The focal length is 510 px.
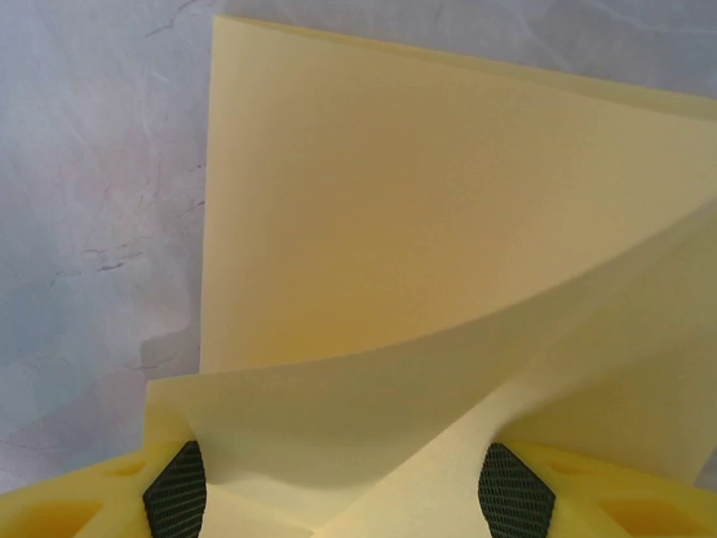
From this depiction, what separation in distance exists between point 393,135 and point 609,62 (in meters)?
0.029

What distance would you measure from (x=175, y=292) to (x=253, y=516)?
2.08 inches

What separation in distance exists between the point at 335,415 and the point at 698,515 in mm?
55

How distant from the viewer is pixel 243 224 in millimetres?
95

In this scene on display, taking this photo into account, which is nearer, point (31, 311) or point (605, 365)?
point (605, 365)

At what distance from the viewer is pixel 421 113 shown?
0.074m

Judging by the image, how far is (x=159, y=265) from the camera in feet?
0.365

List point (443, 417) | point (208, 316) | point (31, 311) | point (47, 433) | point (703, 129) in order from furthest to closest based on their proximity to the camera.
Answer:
1. point (47, 433)
2. point (31, 311)
3. point (208, 316)
4. point (443, 417)
5. point (703, 129)

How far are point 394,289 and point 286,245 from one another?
0.022 meters

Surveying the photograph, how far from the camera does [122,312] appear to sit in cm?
12.3

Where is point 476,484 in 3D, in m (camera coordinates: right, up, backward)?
(0.021, -0.039, -0.093)

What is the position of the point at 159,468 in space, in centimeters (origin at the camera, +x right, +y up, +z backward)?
(-3.0, -3.0, -7.6)

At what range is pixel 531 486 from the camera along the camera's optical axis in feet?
0.246

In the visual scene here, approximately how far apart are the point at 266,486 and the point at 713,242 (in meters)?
0.088

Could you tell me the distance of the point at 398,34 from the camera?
0.241ft

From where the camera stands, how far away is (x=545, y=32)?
66 millimetres

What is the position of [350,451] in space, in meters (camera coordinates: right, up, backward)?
(-0.002, -0.035, -0.096)

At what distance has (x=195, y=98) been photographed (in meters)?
0.092

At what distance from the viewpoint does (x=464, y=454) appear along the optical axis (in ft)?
0.299

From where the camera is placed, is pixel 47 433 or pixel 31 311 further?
pixel 47 433

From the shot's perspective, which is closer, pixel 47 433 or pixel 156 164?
pixel 156 164

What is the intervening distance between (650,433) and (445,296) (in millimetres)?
36

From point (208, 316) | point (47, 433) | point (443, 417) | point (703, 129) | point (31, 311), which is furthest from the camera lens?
point (47, 433)
